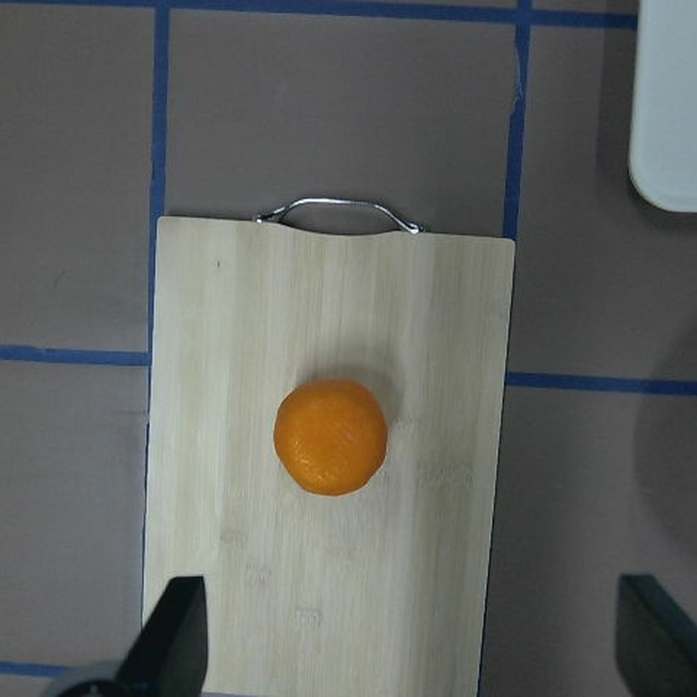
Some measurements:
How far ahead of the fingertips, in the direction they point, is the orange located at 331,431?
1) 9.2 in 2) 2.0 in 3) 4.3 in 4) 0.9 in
1
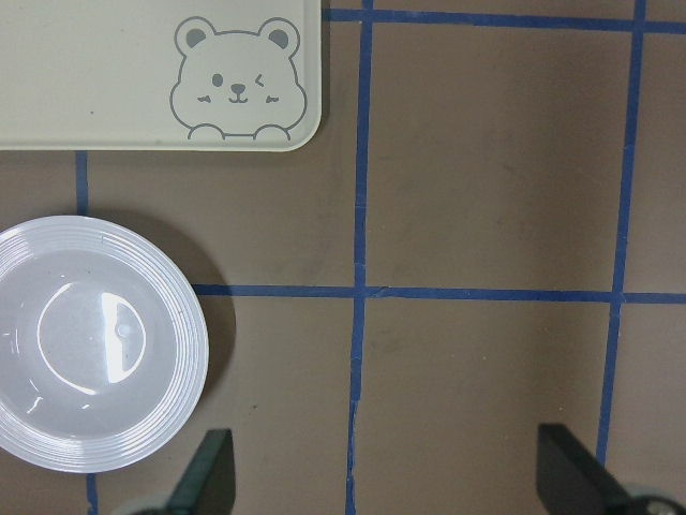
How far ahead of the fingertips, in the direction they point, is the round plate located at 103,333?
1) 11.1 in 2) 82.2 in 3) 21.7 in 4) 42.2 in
1
